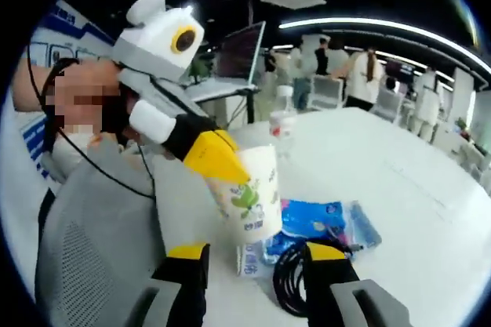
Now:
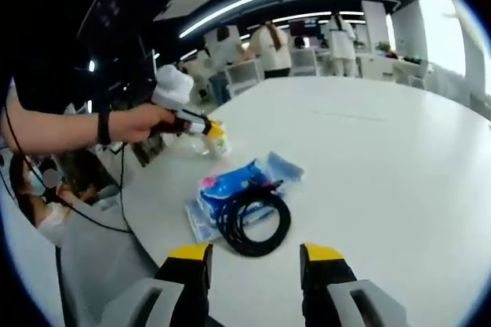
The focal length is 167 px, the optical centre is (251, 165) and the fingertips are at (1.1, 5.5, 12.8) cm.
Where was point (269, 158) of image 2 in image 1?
[352, 207]
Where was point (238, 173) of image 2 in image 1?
[311, 209]
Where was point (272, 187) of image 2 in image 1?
[349, 248]
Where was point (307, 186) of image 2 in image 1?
[375, 258]
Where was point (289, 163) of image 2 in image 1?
[370, 225]
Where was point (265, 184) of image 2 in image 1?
[343, 242]
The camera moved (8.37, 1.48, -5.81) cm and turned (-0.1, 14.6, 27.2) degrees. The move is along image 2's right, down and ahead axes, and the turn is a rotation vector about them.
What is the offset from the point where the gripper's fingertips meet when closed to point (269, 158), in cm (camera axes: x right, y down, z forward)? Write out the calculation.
Same point in image 1: (352, 207)
Lens distortion: too large to triangulate
Depth ≈ 34.1 cm
Right of the camera ≈ 3.7 cm
Down from the camera ≈ -1.6 cm
From the fingertips = (right, down, depth) - fingertips = (3.7, -1.6, 34.1) - (1.1, 5.5, 12.8) = (2.6, -7.1, 21.3) cm
Between the fingers? no
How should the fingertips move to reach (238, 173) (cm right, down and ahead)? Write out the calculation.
Same point in image 1: (311, 209)
Lens distortion: too large to triangulate
Depth ≈ 32.5 cm
Right of the camera = (x - centre x) × depth / focal length = (238 - 251) × 32.5 / 167 = -2.5 cm
Down from the camera = (y - centre y) × depth / focal length = (173 - 165) × 32.5 / 167 = 1.6 cm
From the fingertips = (right, down, depth) - fingertips = (-2.5, 1.6, 32.5) - (1.1, 5.5, 12.8) = (-3.6, -3.9, 19.7) cm
Between the fingers? no
